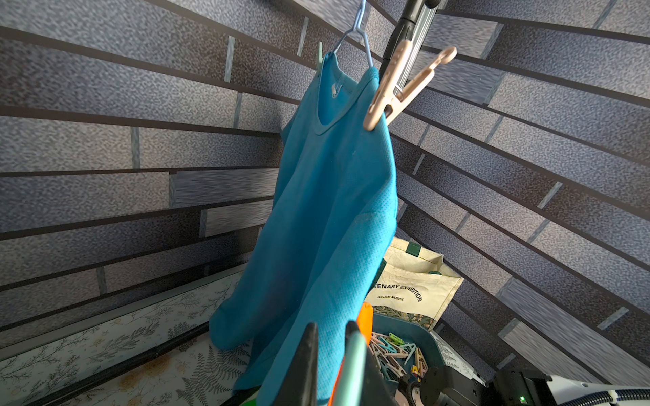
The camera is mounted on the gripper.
### how far away is the spot at (204, 47) from the camera in this shot
38.9 cm

### Distance from camera to the spot at (154, 87): does it exceed 81 cm?
nope

### Quick one: depth of the spot at (453, 199)?
71.5 cm

